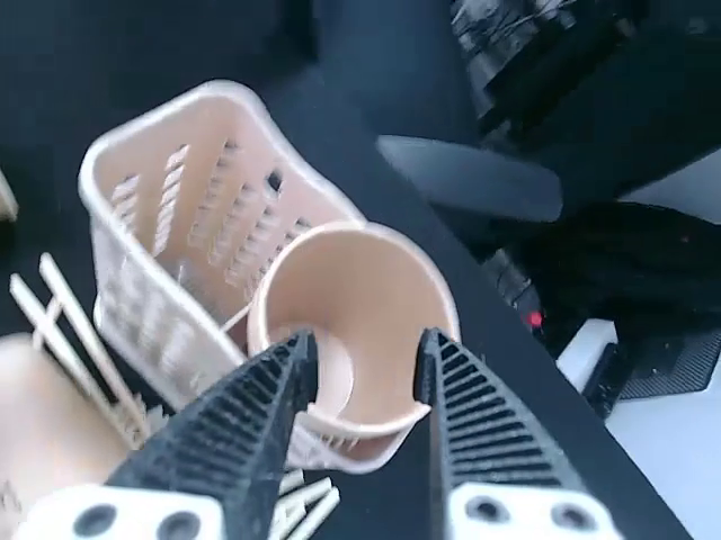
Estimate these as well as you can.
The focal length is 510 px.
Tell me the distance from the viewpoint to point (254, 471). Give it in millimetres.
87 millimetres.
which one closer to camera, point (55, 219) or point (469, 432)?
Point (469, 432) is the nearer one.
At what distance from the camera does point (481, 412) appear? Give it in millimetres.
Around 100 millimetres.
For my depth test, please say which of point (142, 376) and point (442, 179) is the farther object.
Point (442, 179) is further.
